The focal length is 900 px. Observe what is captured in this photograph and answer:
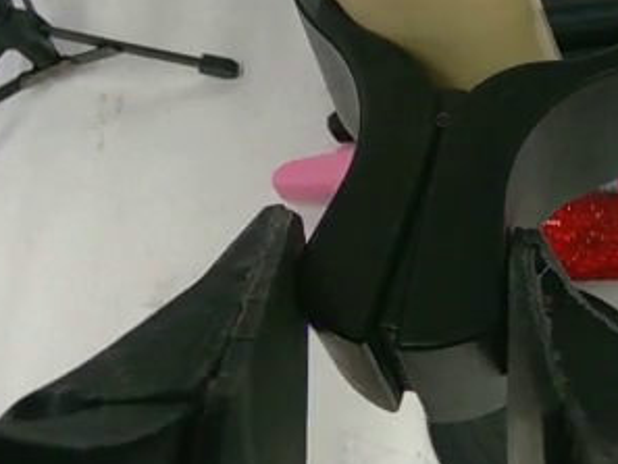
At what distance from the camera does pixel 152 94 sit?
53.7 cm

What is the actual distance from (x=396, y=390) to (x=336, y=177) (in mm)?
334

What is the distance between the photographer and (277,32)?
0.524 m

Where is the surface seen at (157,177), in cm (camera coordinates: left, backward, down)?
(8.2, -52.1, -3.1)

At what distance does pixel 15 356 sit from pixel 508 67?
43.0 cm

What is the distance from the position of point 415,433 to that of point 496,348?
329 millimetres

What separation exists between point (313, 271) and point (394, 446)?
0.329m

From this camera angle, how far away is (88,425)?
2.74 inches

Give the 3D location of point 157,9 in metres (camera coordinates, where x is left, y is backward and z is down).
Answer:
(0.090, -0.554, -0.135)

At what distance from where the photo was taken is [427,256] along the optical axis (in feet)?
0.410

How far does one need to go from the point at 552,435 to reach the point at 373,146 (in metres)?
0.071

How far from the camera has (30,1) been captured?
55.4 cm

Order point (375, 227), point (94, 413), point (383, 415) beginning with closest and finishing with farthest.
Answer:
point (94, 413), point (375, 227), point (383, 415)

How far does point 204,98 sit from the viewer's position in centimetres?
52.6

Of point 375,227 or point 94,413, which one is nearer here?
point 94,413

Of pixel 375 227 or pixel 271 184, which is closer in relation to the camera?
pixel 375 227

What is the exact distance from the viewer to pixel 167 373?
0.285 ft

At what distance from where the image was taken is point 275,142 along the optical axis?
50.4 centimetres

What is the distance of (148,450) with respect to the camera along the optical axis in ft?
0.203

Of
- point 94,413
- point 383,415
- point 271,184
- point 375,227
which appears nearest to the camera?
point 94,413

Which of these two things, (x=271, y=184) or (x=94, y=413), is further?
(x=271, y=184)

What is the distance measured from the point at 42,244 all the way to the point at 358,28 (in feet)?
1.366

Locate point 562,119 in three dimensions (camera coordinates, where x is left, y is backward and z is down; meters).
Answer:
(-0.040, -0.136, -0.017)
